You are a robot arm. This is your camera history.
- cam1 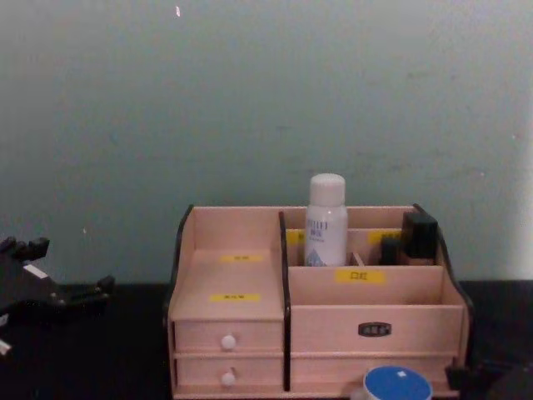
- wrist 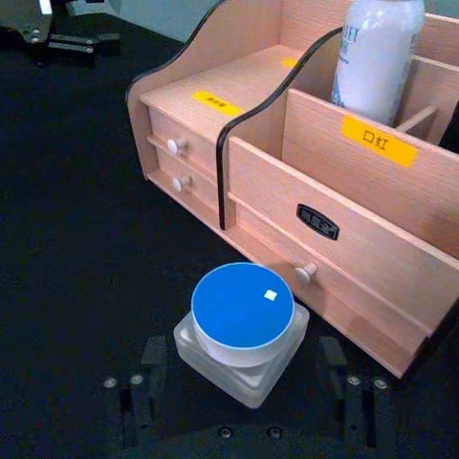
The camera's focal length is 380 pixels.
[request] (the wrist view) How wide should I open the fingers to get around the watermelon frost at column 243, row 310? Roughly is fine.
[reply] 67 mm.
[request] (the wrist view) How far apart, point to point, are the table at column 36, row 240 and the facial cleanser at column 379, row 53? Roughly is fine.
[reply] 288 mm.
